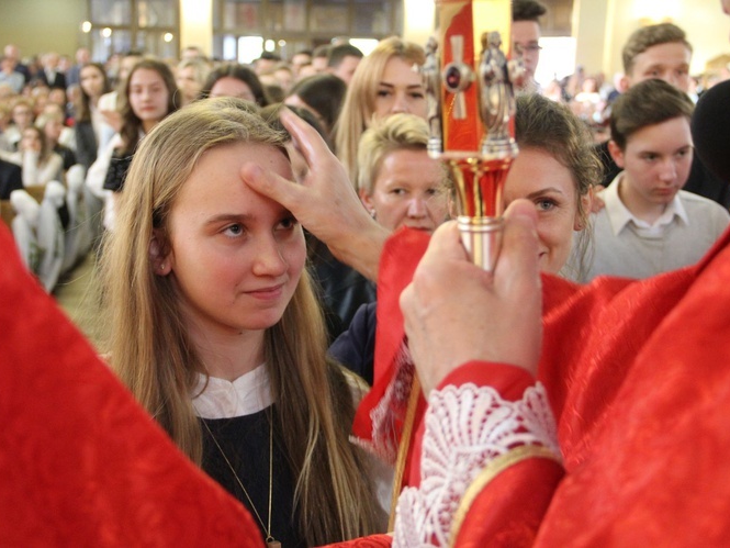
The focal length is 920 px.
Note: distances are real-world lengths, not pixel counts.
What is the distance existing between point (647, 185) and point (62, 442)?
238cm

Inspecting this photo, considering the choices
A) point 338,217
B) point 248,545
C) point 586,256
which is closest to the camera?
point 248,545

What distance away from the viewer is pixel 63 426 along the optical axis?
2.19ft

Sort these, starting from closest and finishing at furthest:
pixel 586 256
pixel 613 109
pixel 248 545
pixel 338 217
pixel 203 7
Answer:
pixel 248 545, pixel 338 217, pixel 586 256, pixel 613 109, pixel 203 7

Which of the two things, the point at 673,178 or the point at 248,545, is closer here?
the point at 248,545

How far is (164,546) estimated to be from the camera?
2.27ft

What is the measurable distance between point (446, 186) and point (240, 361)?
21.5 inches

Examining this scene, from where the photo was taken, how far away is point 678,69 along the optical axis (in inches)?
146

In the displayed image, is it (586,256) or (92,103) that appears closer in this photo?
(586,256)

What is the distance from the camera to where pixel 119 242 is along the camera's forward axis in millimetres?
1579

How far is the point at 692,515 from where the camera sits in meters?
0.61

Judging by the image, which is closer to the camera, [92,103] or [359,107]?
[359,107]

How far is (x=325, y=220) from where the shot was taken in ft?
4.49

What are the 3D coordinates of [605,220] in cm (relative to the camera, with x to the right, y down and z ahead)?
(73, -16, 279)

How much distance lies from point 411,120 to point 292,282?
1.23 metres

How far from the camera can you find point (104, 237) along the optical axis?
6.00ft

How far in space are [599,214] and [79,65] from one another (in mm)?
11851

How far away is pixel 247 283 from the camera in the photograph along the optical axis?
4.81 feet

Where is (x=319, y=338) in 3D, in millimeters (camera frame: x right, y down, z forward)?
(-83, 119, 1696)

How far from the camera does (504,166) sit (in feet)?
2.75

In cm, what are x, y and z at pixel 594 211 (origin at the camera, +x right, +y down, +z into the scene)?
(64, -18, 259)

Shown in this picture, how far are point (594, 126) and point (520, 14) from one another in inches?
81.3

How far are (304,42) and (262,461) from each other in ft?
60.0
